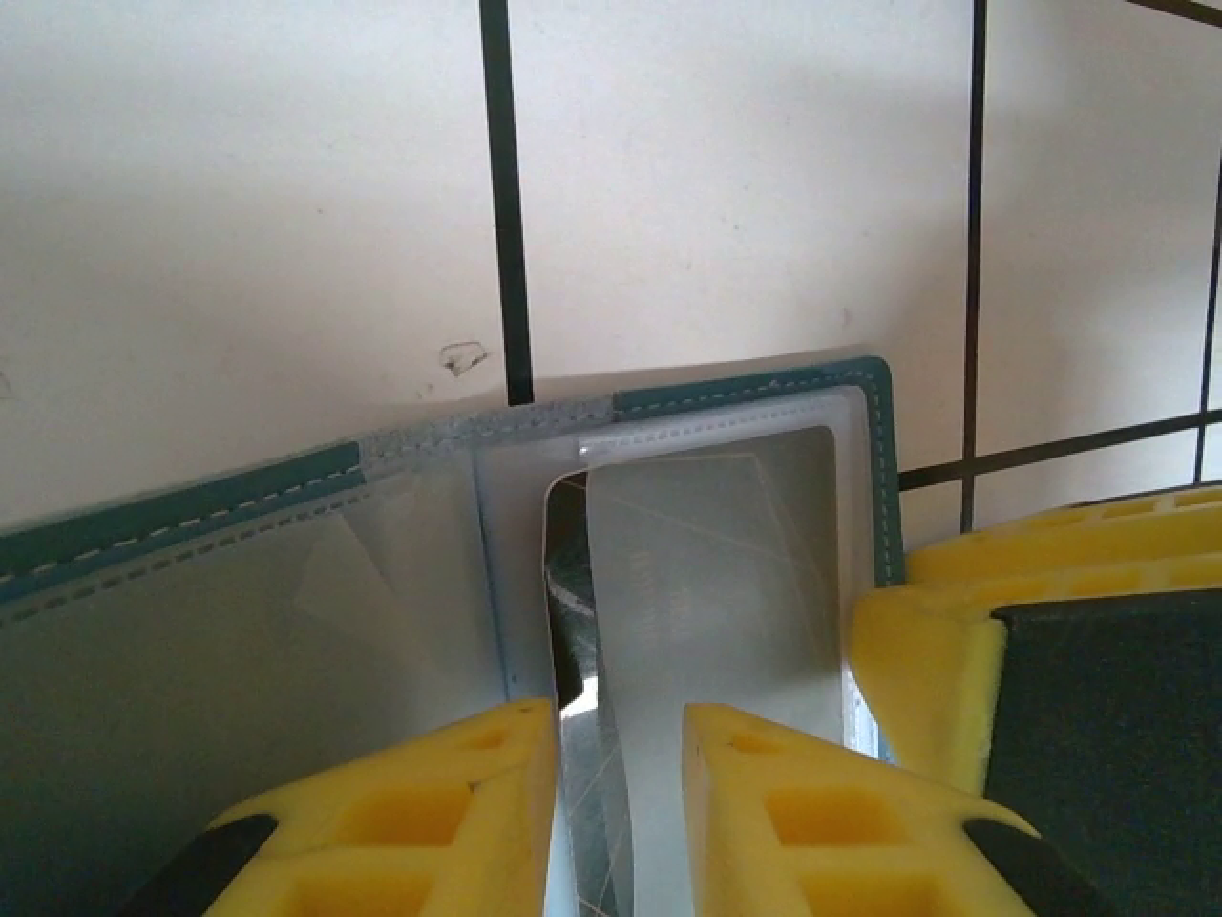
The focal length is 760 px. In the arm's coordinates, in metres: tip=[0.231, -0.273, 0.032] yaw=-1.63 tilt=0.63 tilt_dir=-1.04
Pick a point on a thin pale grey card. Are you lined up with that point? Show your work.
Thin pale grey card: at (718, 572)
Spot straight below the gripper: (545, 680)
Error right in the picture ≈ 0.032 m
Error up in the picture ≈ 0.012 m
Picture right, in the arm's axes = (cos(yaw), sin(yaw)) = (cos(-1.63), sin(-1.63)) = (-0.059, -0.998)
Picture up, in the arm's axes = (-sin(yaw), cos(yaw)) = (0.998, -0.059)
Move = error right × picture right + error up × picture up = 0.032 × (-0.059, -0.998) + 0.012 × (0.998, -0.059) = (0.010, -0.033) m
Target = tip + move = (0.231, -0.273) + (0.010, -0.033) = (0.241, -0.306) m
Length of the move = √(0.010² + (-0.033)²) = 0.034 m
Lined up (within 0.02 m)? 0.034 ≥ 0.02, so no
